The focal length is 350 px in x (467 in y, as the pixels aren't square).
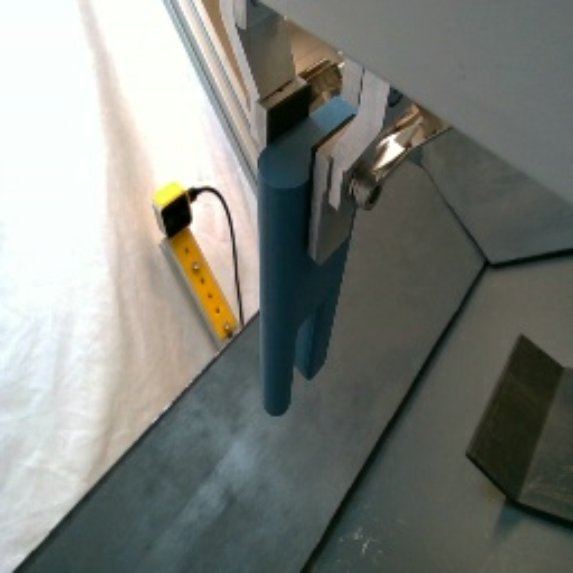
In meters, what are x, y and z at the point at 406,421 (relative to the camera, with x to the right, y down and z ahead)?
(0.145, 0.115, 0.402)

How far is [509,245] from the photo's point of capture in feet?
1.637

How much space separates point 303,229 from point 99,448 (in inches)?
16.50

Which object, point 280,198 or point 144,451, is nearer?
point 280,198

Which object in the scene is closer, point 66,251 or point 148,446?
point 148,446

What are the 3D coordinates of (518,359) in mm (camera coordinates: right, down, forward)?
(219, 48, 319)

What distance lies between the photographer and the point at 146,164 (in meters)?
0.529

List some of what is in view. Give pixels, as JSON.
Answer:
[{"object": "black cable", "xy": [231, 218]}]

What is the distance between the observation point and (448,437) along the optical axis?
1.152 feet

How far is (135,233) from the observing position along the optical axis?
508 mm

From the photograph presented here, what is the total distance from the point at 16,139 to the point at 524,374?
0.624 m

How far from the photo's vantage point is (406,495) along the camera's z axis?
333 millimetres

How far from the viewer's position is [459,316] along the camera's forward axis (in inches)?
19.05

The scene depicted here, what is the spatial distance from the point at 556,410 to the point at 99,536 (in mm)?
436

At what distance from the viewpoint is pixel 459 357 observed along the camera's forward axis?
42.6 cm

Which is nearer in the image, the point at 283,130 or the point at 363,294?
the point at 283,130

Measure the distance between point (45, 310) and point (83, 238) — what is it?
85mm

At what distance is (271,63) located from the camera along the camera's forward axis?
0.115 meters
